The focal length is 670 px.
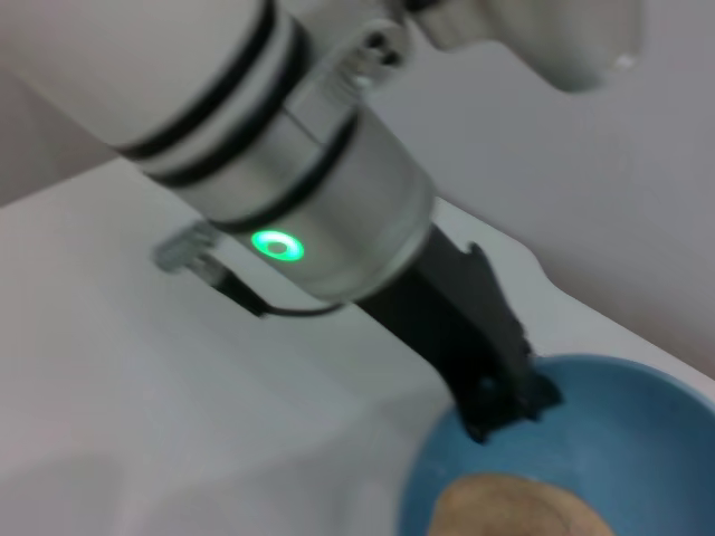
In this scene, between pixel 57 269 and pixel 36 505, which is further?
pixel 57 269

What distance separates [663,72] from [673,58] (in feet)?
0.035

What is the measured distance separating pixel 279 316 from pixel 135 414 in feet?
0.395

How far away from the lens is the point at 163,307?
51.9cm

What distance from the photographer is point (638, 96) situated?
1.368ft

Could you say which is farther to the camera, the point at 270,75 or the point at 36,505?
the point at 36,505

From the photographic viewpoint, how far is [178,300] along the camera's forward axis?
20.60 inches

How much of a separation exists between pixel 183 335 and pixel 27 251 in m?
0.178

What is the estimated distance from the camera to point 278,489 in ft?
1.345

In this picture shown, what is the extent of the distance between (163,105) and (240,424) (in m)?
0.303

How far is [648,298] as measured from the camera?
508mm

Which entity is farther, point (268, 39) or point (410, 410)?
point (410, 410)

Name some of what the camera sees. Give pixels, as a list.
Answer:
- bowl (637, 437)
- pastry (514, 508)

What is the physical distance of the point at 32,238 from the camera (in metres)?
0.584

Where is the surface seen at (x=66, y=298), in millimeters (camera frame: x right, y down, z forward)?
(-232, 23, 530)

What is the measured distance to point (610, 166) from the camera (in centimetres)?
46.3

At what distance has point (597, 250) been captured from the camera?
517 millimetres

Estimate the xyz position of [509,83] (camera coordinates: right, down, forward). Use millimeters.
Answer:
(103, -132, 482)
